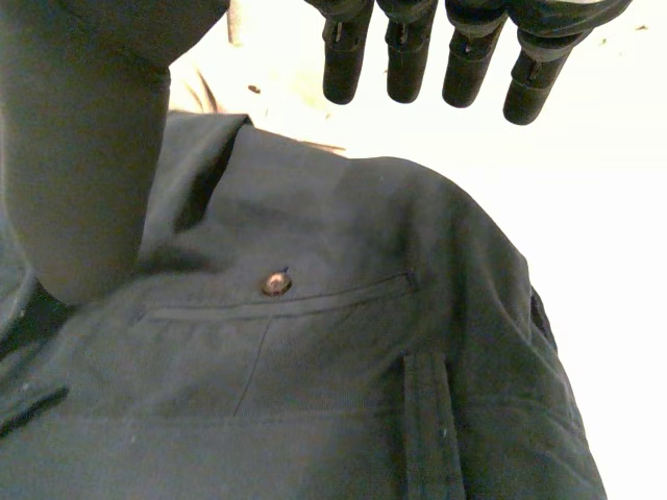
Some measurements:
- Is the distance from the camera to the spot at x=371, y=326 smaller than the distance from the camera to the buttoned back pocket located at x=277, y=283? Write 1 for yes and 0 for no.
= 1
